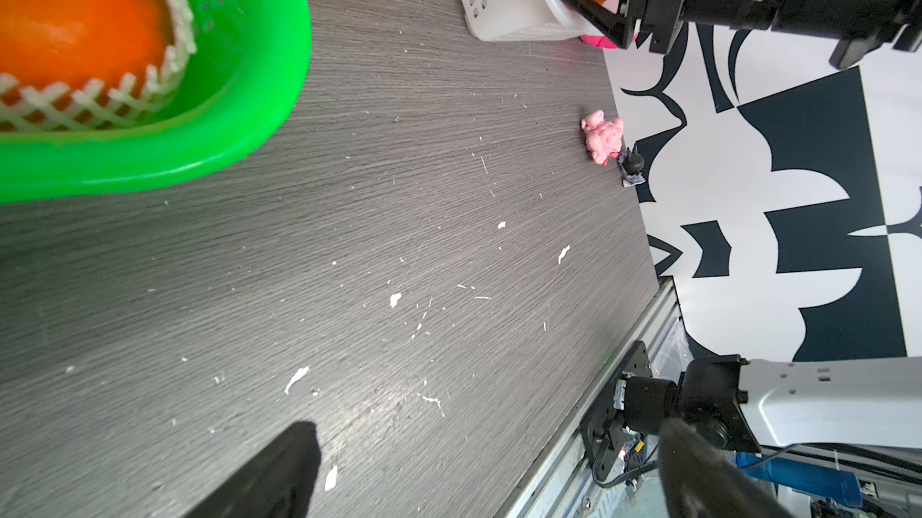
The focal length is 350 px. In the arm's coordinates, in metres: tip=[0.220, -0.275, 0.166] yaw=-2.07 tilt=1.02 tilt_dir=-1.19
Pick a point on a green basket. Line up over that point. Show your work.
Green basket: at (240, 88)
Spot straight below the gripper: (287, 392)
Gap right in the picture ≈ -0.058 m
Gap up in the picture ≈ 0.100 m
Picture right, in the arm's axes = (cos(yaw), sin(yaw)) = (cos(-2.07), sin(-2.07)) = (-0.479, -0.878)
Picture up, in the arm's axes = (-sin(yaw), cos(yaw)) = (0.878, -0.479)
Move = gap right × picture right + gap up × picture up = -0.058 × (-0.479, -0.878) + 0.100 × (0.878, -0.479) = (0.116, 0.003) m
Target = tip + move = (0.220, -0.275) + (0.116, 0.003) = (0.336, -0.272) m
Distance to move = √(0.116² + 0.003²) = 0.116 m
Lined up to begin with (within 0.02 m)? 0.116 ≥ 0.02, so no
